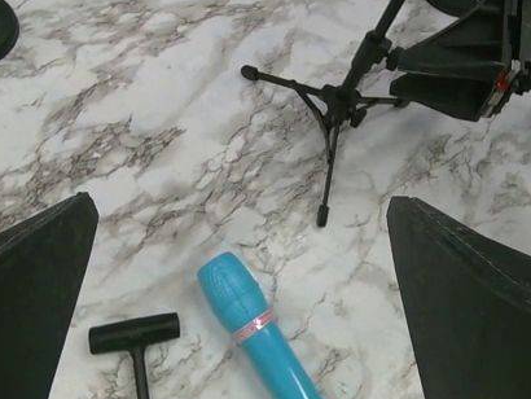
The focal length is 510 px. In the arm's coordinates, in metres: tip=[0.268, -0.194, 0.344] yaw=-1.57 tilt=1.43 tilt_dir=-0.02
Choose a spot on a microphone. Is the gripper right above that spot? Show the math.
Microphone: at (235, 297)
Where the gripper would land: (189, 370)
Offset right in the picture ~ 0.031 m
Offset up in the picture ~ 0.051 m
Picture right, in the arm's axes = (cos(yaw), sin(yaw)) = (cos(-1.57), sin(-1.57)) = (0.001, -1.000)
Picture up, in the arm's axes = (-sin(yaw), cos(yaw)) = (1.000, 0.001)
Move = offset right * picture right + offset up * picture up = 0.031 * (0.001, -1.000) + 0.051 * (1.000, 0.001) = (0.051, -0.031) m
New position = tip + move = (0.268, -0.194) + (0.051, -0.031) = (0.319, -0.225) m
Length of the move = sqrt(0.051**2 + (-0.031)**2) = 0.060 m
Lined up (within 0.02 m)? 0.060 >= 0.02, so no
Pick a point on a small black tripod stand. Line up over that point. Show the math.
Small black tripod stand: at (345, 102)
Where the gripper would land: (189, 370)
Offset right in the picture ~ 0.129 m
Offset up in the picture ~ 0.238 m
Picture right, in the arm's axes = (cos(yaw), sin(yaw)) = (cos(-1.57), sin(-1.57)) = (0.001, -1.000)
Picture up, in the arm's axes = (-sin(yaw), cos(yaw)) = (1.000, 0.001)
Move = offset right * picture right + offset up * picture up = 0.129 * (0.001, -1.000) + 0.238 * (1.000, 0.001) = (0.238, -0.129) m
New position = tip + move = (0.268, -0.194) + (0.238, -0.129) = (0.506, -0.323) m
Length of the move = sqrt(0.238**2 + (-0.129)**2) = 0.271 m
Lined up to begin with (within 0.02 m)? 0.271 >= 0.02, so no
